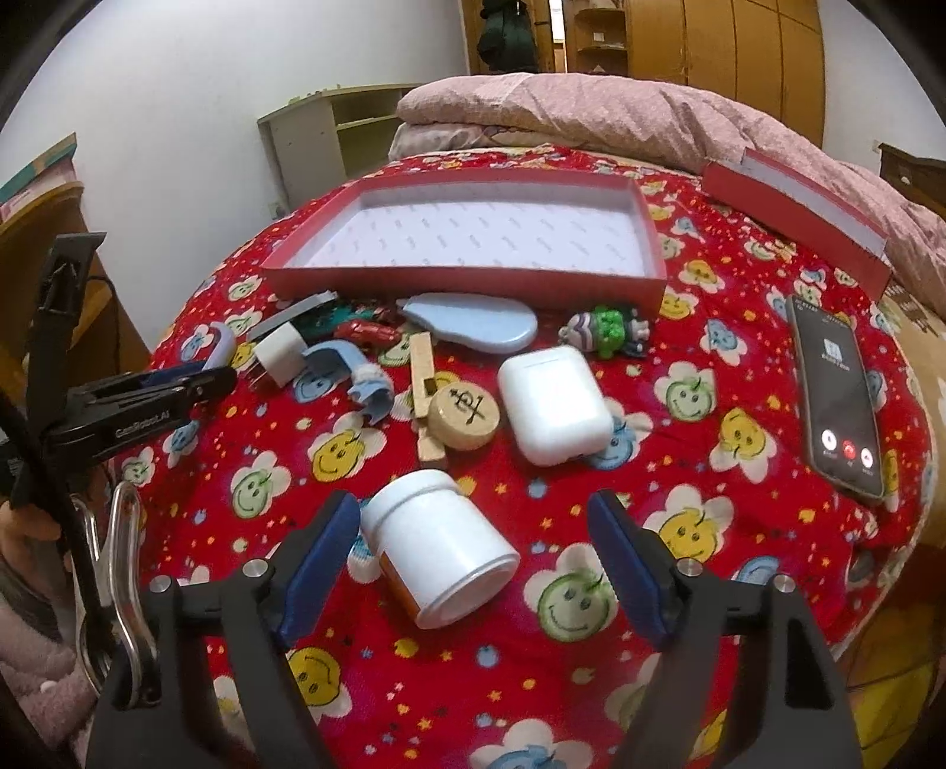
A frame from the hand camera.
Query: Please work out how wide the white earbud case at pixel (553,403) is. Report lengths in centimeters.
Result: About 4.3 centimeters.
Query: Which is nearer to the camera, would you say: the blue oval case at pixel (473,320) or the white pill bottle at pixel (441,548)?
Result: The white pill bottle, by the look of it.
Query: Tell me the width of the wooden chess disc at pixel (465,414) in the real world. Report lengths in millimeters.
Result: Probably around 31 millimeters.
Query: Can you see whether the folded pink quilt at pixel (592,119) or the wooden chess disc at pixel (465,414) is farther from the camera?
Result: The folded pink quilt is deeper.
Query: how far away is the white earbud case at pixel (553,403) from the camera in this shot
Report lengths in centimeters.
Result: 15.0 centimeters, roughly.
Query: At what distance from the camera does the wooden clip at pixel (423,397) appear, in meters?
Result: It's roughly 0.170 meters from the lens.
